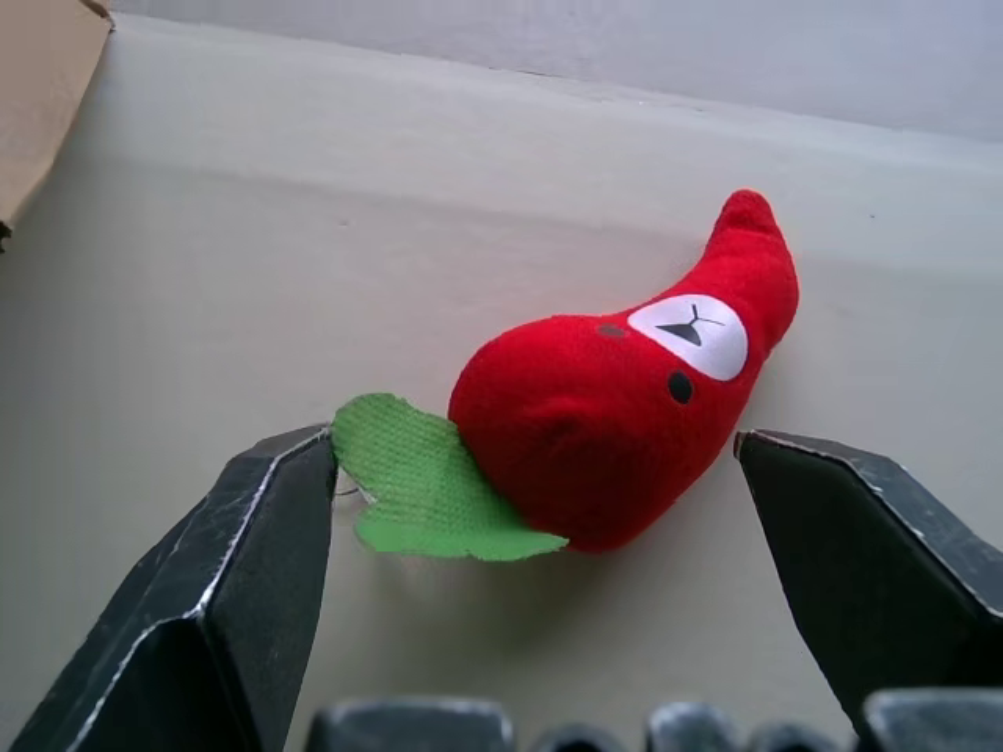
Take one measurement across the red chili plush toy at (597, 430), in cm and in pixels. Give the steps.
Actual size ~ 4.3 cm
Edge pixels: (538, 322), (648, 524)
Apparent size = sqrt((648 - 538)**2 + (524 - 322)**2) = 230 px
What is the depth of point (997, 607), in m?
0.057
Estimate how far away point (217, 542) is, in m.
0.063
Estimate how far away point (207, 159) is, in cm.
16.0
